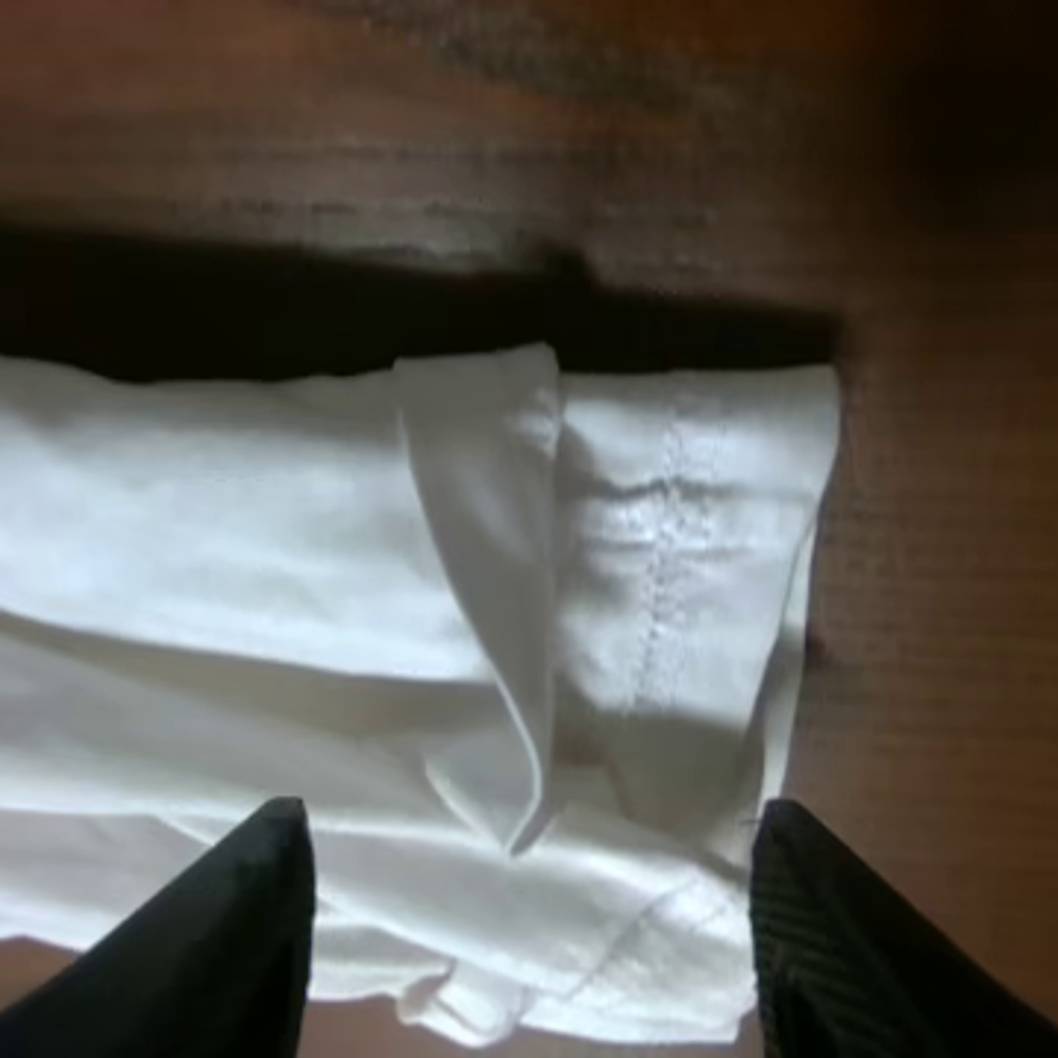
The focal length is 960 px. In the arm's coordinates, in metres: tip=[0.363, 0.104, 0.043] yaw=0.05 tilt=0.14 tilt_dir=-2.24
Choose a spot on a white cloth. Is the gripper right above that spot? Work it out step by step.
White cloth: at (36, 606)
Where the gripper would land: (560, 652)
Gap right in the image ≈ -0.072 m
Gap up in the image ≈ 0.003 m
Image right, in the arm's axes = (cos(yaw), sin(yaw)) = (cos(0.05), sin(0.05)) = (0.999, 0.050)
Image up, in the arm's axes = (-sin(yaw), cos(yaw)) = (-0.050, 0.999)
Move = gap right * image right + gap up * image up = -0.072 * (0.999, 0.050) + 0.003 * (-0.050, 0.999) = (-0.072, -0.001) m
New position = tip + move = (0.363, 0.104) + (-0.072, -0.001) = (0.291, 0.103) m
Length of the move = sqrt((-0.072)^2 + (-0.001)^2) = 0.072 m
Lined up (within 0.02 m)? 0.072 >= 0.02, so no
